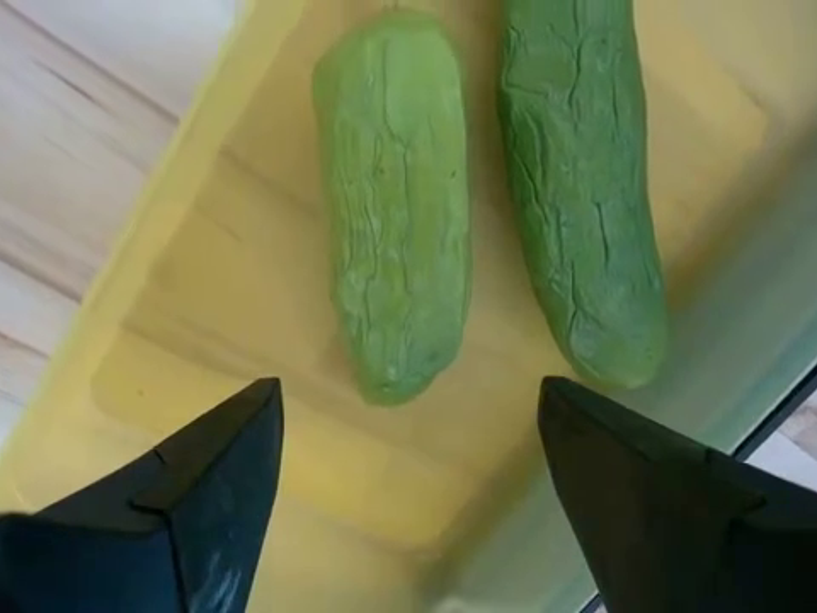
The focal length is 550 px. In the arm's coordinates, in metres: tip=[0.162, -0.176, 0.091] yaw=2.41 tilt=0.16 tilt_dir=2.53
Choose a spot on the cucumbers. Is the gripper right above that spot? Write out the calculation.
Cucumbers: pixel (397, 240)
Where the gripper would land: (364, 301)
Gap right in the picture: about 0.010 m
Gap up in the picture: about 0.019 m
Picture right, in the arm's axes = (cos(yaw), sin(yaw)) = (cos(2.41), sin(2.41)) = (-0.744, 0.668)
Picture up, in the arm's axes = (-sin(yaw), cos(yaw)) = (-0.668, -0.744)
Move = gap right * picture right + gap up * picture up = 0.010 * (-0.744, 0.668) + 0.019 * (-0.668, -0.744) = (-0.020, -0.007) m
New position = tip + move = (0.162, -0.176) + (-0.020, -0.007) = (0.142, -0.183) m
Distance to move = sqrt((-0.020)^2 + (-0.007)^2) = 0.021 m
Lined up (within 0.02 m)? 0.021 >= 0.02, so no
